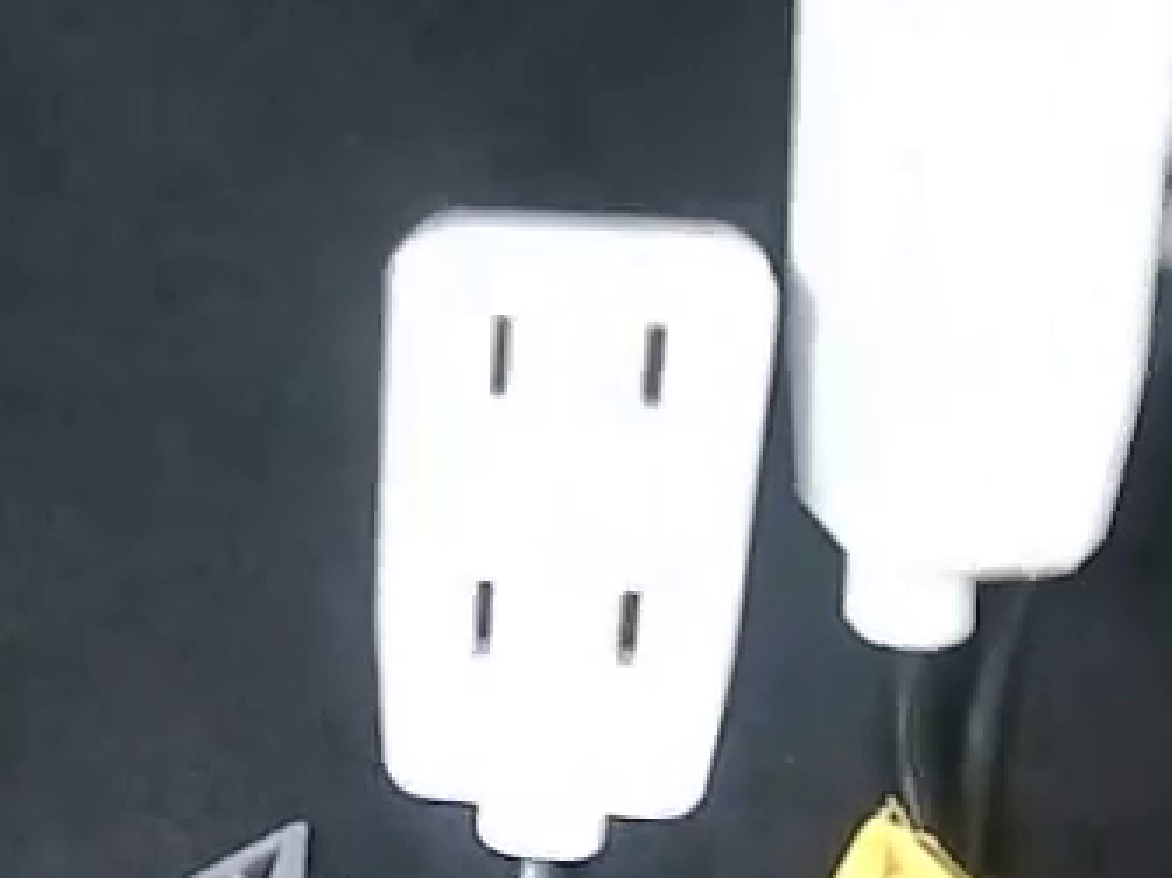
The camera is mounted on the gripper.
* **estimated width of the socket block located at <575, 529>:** 2.8 cm
